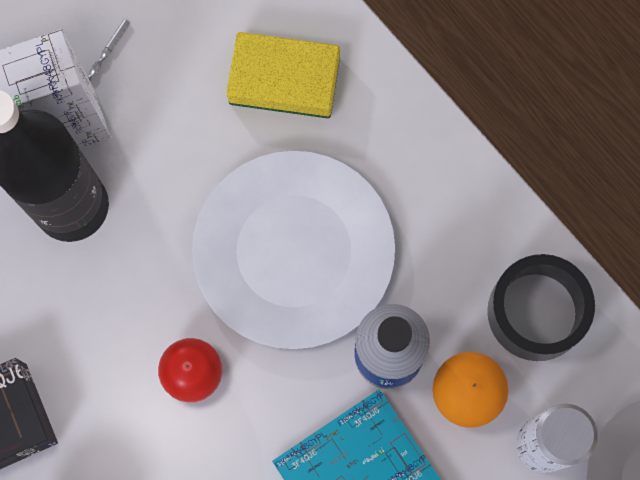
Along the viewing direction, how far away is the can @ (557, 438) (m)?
Approximately 1.11 m.
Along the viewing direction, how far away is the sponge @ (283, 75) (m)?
Approximately 1.30 m.
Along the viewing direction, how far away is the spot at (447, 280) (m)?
Approximately 1.28 m.
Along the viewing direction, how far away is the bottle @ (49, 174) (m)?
Approximately 1.11 m.
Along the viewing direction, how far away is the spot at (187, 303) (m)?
Approximately 1.28 m.
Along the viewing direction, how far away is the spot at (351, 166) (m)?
Approximately 1.31 m.
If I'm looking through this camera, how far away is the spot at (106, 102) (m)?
Depth: 1.33 m.
